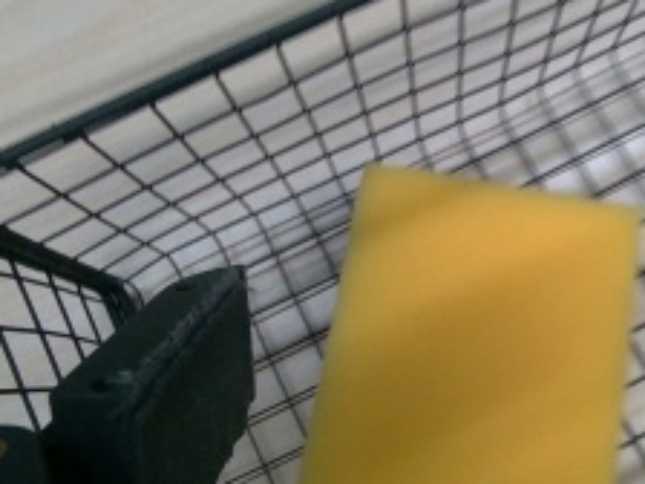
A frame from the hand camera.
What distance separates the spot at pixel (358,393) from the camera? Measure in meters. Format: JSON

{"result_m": 0.141}

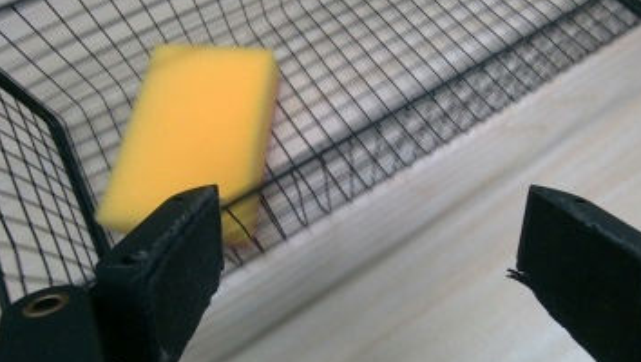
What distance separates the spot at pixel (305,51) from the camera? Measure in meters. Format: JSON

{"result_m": 0.261}

